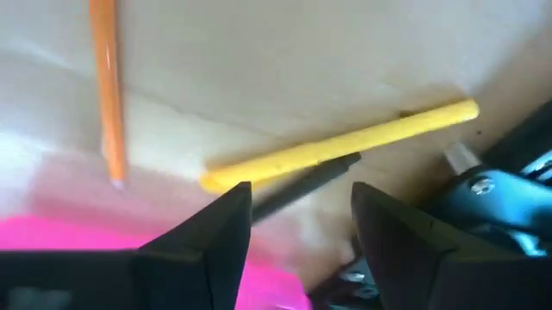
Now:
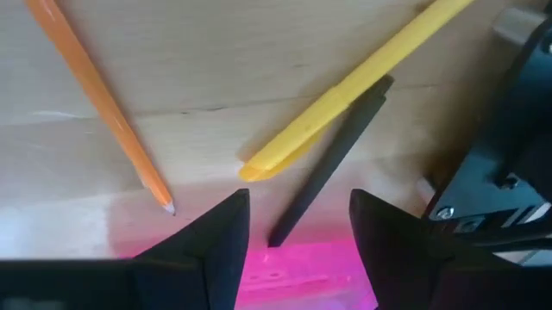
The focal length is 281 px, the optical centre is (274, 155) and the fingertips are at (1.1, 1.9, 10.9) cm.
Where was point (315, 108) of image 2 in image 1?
[290, 153]
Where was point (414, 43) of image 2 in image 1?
[387, 139]
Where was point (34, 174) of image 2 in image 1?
out of view
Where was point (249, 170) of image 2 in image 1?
[209, 180]
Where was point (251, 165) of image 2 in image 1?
[213, 176]
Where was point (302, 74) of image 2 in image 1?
[292, 121]
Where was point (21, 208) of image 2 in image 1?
out of view
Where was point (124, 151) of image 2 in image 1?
[100, 117]
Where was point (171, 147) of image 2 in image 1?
[147, 132]
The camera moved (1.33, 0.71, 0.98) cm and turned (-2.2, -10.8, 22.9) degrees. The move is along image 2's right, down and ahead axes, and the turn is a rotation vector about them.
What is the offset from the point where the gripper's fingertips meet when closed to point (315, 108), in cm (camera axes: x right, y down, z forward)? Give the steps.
In image 1: (290, 153)
Lens distortion: small
Corrected for the turn = (290, 153) rotated by (2.2, 10.8, -22.9) degrees = (339, 125)
Shift in x = 339 − 315 = 24 px
Pixels from centre = 339 − 274 = 65 px
Depth = (focal length × move right − pixels from centre × move ahead) / shift = (281 × 1.33 − 65 × 0.98) / 24 = (373.73 − 63.7) / 24 = 310.03 / 24 = 12.9 cm
Right of the camera = (x − centre x) × depth / focal length = (315 − 274) × 12.9 / 281 = 1.9 cm
Down from the camera = (y − centre y) × depth / focal length = (108 − 155) × 12.9 / 281 = -2.2 cm
Offset = (right, down, depth) − fingertips = (1.9, -2.2, 12.9) − (1.1, 1.9, 10.9) = (0.8, -4.1, 2.0) cm
Would the fingertips close on that exact spot? no
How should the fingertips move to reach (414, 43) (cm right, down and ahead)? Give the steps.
In image 1: (387, 139)
Lens distortion: small
Corrected for the turn = (387, 139) rotated by (2.2, 10.8, -22.9) degrees = (434, 68)
Shift in y = 68 − 43 = 25 px
Pixels from centre = 68 − 155 = -87 px
Depth = (focal length × move down − pixels from centre × move ahead) / shift = (281 × 0.71 − (-87) × 0.98) / 25 = (199.51 − (-85.26)) / 25 = 284.77 / 25 = 11.4 cm
Right of the camera = (x − centre x) × depth / focal length = (414 − 274) × 11.4 / 281 = 5.7 cm
Down from the camera = (y − centre y) × depth / focal length = (43 − 155) × 11.4 / 281 = -4.5 cm
Offset = (right, down, depth) − fingertips = (5.7, -4.5, 11.4) − (1.1, 1.9, 10.9) = (4.6, -6.4, 0.5) cm
Would the fingertips close on that exact spot? no
